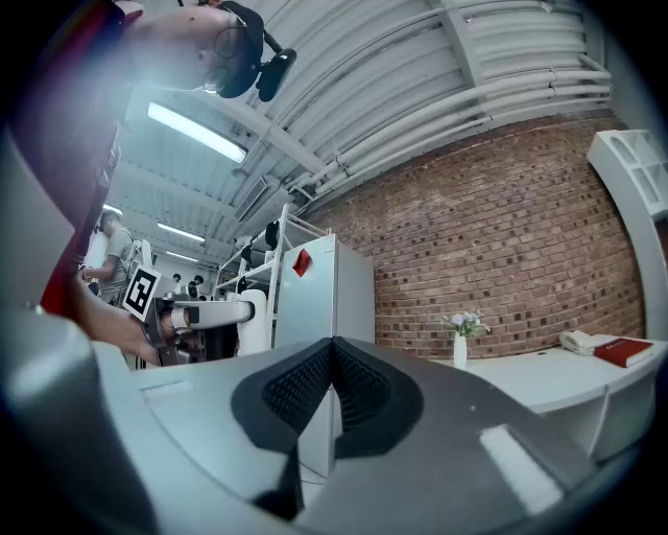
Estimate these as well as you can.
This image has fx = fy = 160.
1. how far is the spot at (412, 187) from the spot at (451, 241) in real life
They're about 65 centimetres apart.
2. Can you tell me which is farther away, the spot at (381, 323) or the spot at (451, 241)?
The spot at (381, 323) sits farther back.
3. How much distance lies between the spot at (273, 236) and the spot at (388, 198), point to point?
About 115 centimetres, straight-line.
